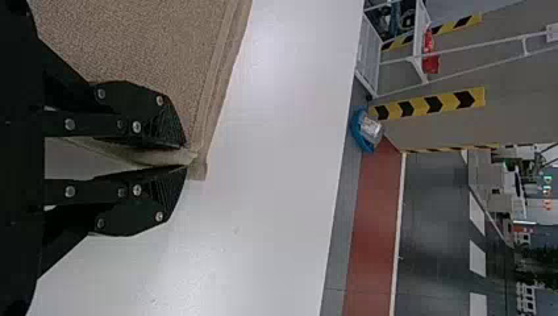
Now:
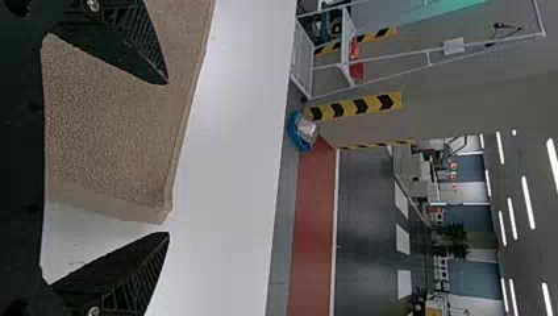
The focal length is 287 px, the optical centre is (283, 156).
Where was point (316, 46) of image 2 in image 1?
[384, 41]
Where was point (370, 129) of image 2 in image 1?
[444, 131]
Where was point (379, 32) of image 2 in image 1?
[459, 21]
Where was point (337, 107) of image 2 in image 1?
[406, 105]
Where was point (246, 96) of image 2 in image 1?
[307, 66]
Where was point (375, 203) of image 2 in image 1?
[445, 214]
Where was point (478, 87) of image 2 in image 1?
out of view
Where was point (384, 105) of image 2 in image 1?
[463, 103]
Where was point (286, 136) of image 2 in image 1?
[348, 135]
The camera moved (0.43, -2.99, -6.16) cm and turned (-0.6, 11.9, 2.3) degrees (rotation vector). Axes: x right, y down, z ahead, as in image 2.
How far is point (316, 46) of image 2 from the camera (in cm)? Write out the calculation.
In image 1: (384, 41)
Lens distortion: small
Corrected for the turn = (384, 41) rotated by (0.6, -11.9, -2.3) degrees = (317, 40)
Parallax in y = 40 - 46 = -6 px, too small to triangulate
Depth by eye ≈ 263.0 cm
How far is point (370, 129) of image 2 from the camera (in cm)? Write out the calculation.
In image 1: (444, 131)
Lens distortion: small
Corrected for the turn = (444, 131) rotated by (0.6, -11.9, -2.3) degrees = (372, 125)
Parallax in y = 125 - 129 = -4 px, too small to triangulate
Depth by eye ≈ 255.6 cm
